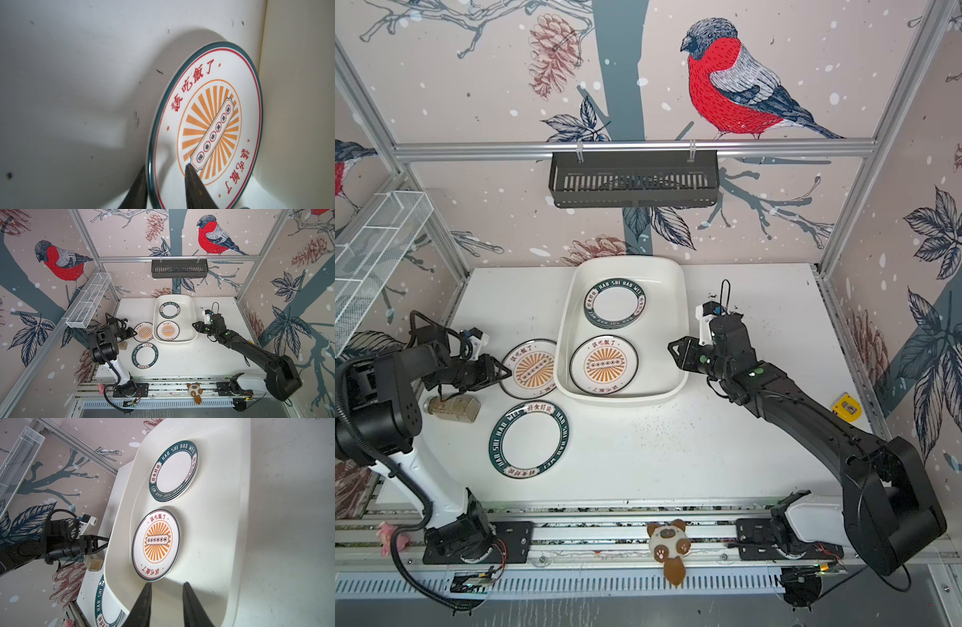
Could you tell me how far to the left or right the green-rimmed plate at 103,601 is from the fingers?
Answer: It comes to 22.5 cm to the left.
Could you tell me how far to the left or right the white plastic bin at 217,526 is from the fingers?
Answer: It comes to 10.5 cm to the right.
